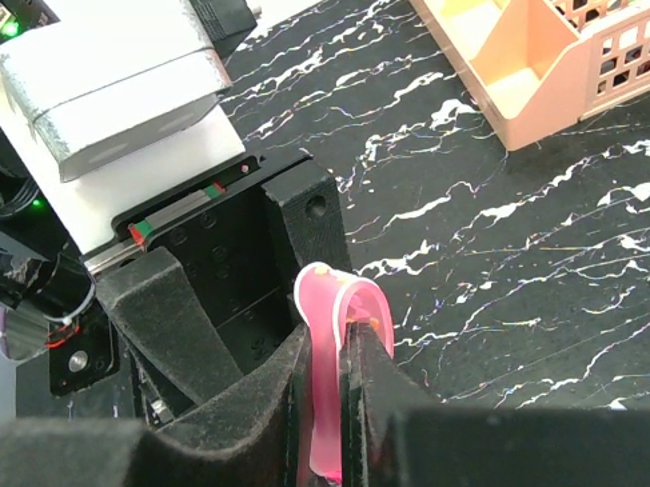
Q: At what distance from the camera does pixel [39, 358] appear?
A: 524 millimeters
Q: Distance from camera: which is greater, pixel [116, 55] or pixel [575, 170]?
A: pixel [575, 170]
Q: If I'm looking through this camera, how far away is pixel [413, 124]?
A: 510 millimeters
Q: distance from camera to pixel [513, 186]?
A: 437 millimeters
Q: Along the viewing direction, how far away is pixel [557, 15]?
A: 396 millimeters
